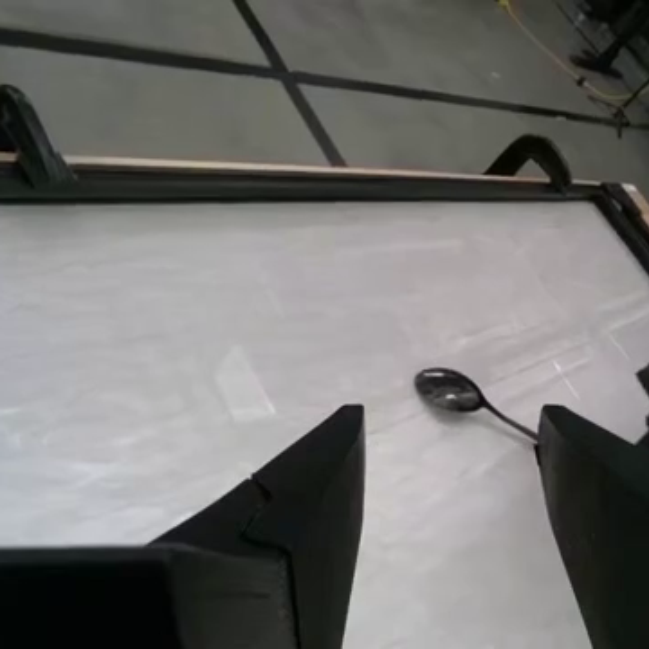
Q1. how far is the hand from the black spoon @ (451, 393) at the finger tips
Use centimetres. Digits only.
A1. 34.6

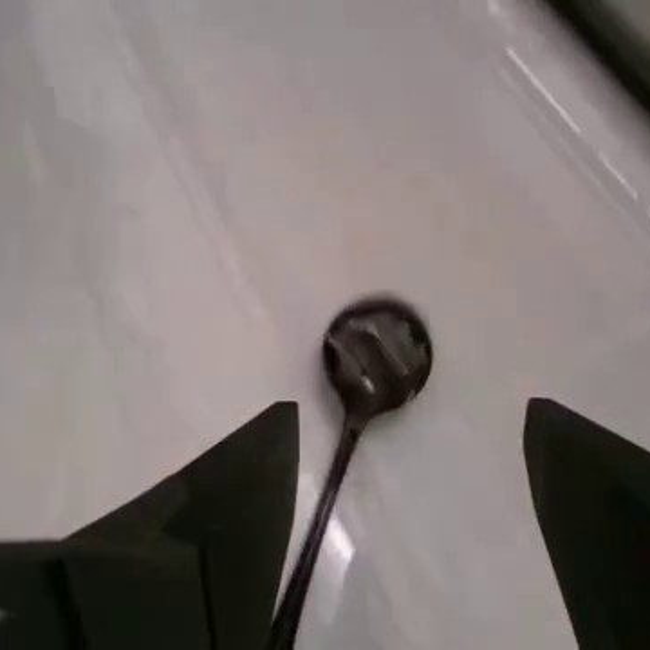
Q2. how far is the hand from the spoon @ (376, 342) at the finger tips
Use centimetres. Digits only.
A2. 11.3

